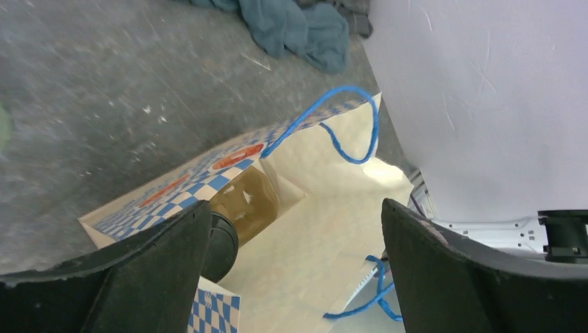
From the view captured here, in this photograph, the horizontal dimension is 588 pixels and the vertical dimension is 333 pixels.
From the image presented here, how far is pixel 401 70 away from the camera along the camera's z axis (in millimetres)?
810

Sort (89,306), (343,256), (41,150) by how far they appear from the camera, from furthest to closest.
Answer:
(41,150) > (343,256) > (89,306)

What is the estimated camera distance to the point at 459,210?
847 millimetres

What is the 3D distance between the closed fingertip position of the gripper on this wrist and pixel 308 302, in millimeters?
181

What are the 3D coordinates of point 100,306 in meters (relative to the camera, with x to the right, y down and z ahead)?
(-0.044, 0.031, 0.065)

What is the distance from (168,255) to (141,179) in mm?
366

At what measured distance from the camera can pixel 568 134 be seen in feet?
2.027

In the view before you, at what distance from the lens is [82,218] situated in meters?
0.366

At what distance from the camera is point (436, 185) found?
86.7 centimetres

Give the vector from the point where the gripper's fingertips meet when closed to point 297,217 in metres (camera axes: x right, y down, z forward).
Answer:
(-0.001, 0.057, 0.305)

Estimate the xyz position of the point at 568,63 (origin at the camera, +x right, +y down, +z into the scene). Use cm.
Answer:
(52.6, -20.3, 58.0)

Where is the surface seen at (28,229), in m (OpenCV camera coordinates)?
(-0.307, 0.070, 0.337)

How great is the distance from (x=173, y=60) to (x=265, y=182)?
244 mm

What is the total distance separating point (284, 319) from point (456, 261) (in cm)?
24.4

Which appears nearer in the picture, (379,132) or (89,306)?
(89,306)

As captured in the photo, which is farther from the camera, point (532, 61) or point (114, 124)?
point (532, 61)

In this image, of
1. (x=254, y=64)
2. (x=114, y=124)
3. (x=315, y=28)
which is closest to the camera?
(x=114, y=124)

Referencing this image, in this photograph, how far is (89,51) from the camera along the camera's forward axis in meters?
0.404

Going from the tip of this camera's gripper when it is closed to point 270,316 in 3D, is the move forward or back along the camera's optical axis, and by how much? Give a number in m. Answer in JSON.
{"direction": "forward", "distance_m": 0.143}

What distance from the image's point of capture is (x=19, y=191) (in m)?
0.338

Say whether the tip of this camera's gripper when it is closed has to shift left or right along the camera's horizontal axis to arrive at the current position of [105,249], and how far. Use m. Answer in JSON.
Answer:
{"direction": "left", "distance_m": 0.055}

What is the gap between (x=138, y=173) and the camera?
16.45 inches

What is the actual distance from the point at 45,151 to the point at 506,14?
0.835 m

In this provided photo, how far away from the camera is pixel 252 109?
55.6 cm

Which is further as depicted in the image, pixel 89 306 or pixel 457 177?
pixel 457 177

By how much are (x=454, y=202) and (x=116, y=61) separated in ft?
2.820

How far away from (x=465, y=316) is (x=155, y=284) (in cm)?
8.6
